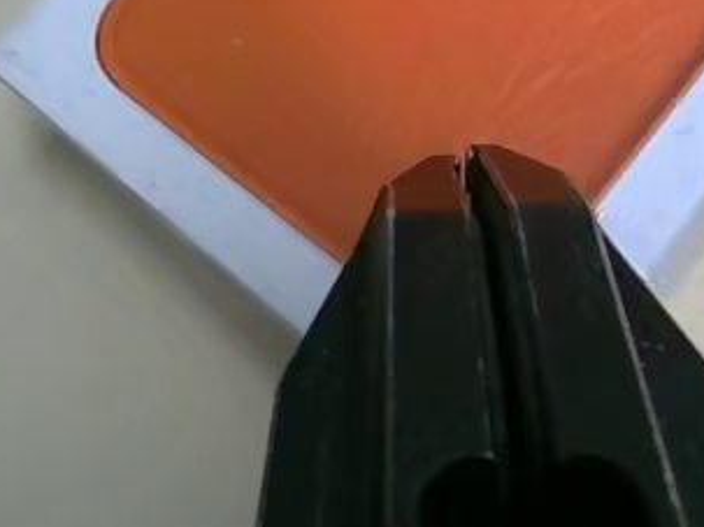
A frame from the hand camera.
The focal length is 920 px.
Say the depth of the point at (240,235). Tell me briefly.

0.119 m or so.

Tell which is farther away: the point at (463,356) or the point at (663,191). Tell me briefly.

It would be the point at (663,191).

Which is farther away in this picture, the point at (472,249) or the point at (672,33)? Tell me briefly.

My answer is the point at (672,33).

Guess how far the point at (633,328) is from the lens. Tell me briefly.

Around 0.067 m.

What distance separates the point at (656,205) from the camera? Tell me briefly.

0.110 m.

